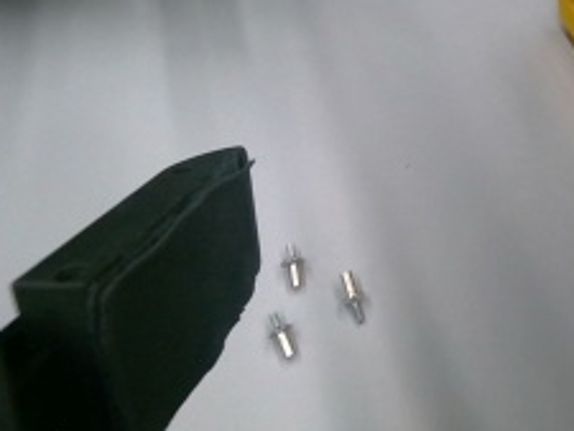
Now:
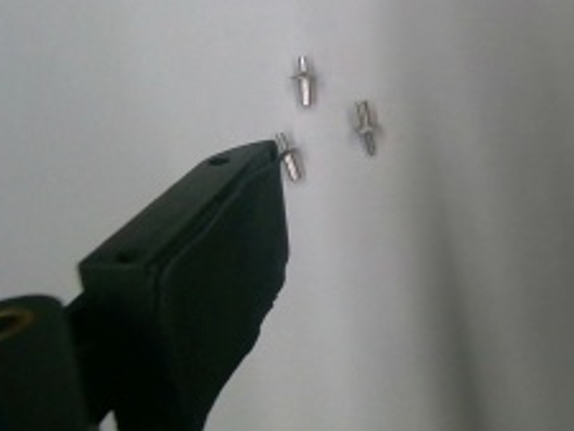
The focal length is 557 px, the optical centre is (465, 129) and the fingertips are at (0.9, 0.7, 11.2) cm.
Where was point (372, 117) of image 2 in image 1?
[356, 285]
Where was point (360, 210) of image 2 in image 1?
[356, 380]
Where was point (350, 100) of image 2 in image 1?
[336, 276]
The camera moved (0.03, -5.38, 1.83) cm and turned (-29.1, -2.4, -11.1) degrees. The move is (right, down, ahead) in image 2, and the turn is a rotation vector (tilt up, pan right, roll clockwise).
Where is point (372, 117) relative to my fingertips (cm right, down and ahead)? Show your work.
Same point in image 1: (356, 285)
Lens distortion: small
Corrected for the turn = (356, 285) rotated by (29.1, 2.4, 11.1) degrees = (381, -24)
Disparity in y = -24 - 117 = -141 px
Pixels from centre = -24 - 129 = -153 px
Depth = (focal length × move down - pixels from centre × move ahead) / disparity = (557 × (-5.38) - (-153) × 1.83) / (-141) = (-2996.66 - (-279.99)) / (-141) = -2716.67 / (-141) = 19.3 cm
Right of the camera = (x - centre x) × depth / focal length = (372 - 465) × 19.3 / 557 = -3.2 cm
Down from the camera = (y - centre y) × depth / focal length = (117 - 129) × 19.3 / 557 = -0.4 cm
Offset = (right, down, depth) - fingertips = (-3.2, -0.4, 19.3) - (0.9, 0.7, 11.2) = (-4.1, -1.1, 8.1) cm
Between the fingers? no
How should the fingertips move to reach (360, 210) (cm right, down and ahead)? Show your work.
Same point in image 1: (356, 380)
Lens distortion: small
Corrected for the turn = (356, 380) rotated by (29.1, 2.4, 11.1) degrees = (372, 62)
Disparity in y = 62 - 210 = -148 px
Pixels from centre = 62 - 129 = -67 px
Depth = (focal length × move down - pixels from centre × move ahead) / disparity = (557 × (-5.38) - (-67) × 1.83) / (-148) = (-2996.66 - (-122.61)) / (-148) = -2874.05 / (-148) = 19.4 cm
Right of the camera = (x - centre x) × depth / focal length = (360 - 465) × 19.4 / 557 = -3.7 cm
Down from the camera = (y - centre y) × depth / focal length = (210 - 129) × 19.4 / 557 = 2.8 cm
Offset = (right, down, depth) - fingertips = (-3.7, 2.8, 19.4) - (0.9, 0.7, 11.2) = (-4.6, 2.1, 8.2) cm
Between the fingers? no
